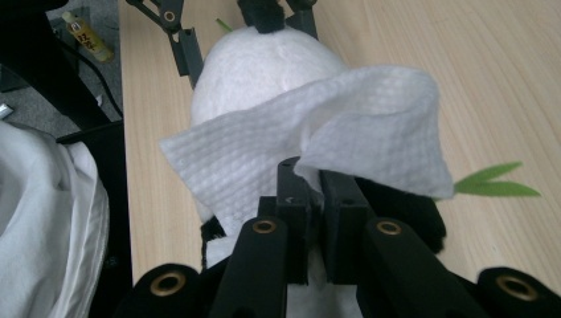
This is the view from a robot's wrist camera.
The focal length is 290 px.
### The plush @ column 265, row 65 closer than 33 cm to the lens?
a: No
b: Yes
b

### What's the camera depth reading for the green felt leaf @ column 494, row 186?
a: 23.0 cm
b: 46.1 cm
a

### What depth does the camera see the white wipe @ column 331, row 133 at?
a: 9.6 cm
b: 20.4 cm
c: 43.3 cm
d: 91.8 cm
a

